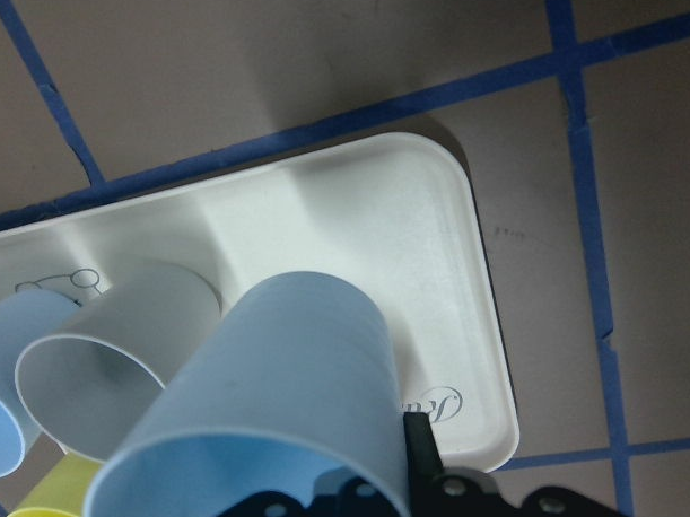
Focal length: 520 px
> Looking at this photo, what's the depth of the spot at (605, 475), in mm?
333 millimeters
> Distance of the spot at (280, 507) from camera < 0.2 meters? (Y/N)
Y
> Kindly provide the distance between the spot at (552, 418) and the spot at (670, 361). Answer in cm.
7.4 centimeters
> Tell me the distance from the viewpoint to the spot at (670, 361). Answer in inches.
11.3 inches
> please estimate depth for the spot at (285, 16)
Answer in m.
0.234 meters
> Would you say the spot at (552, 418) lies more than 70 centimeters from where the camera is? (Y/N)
N
